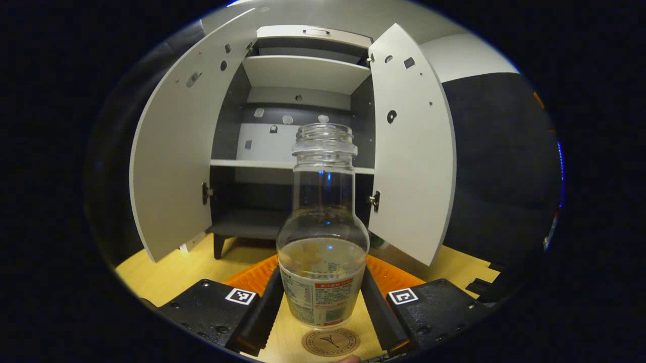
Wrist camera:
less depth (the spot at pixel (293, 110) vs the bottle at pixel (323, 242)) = the bottle at pixel (323, 242)
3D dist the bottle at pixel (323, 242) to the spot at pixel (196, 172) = 0.348 metres
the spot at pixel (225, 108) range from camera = 0.395 metres
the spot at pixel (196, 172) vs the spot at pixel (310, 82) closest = the spot at pixel (196, 172)
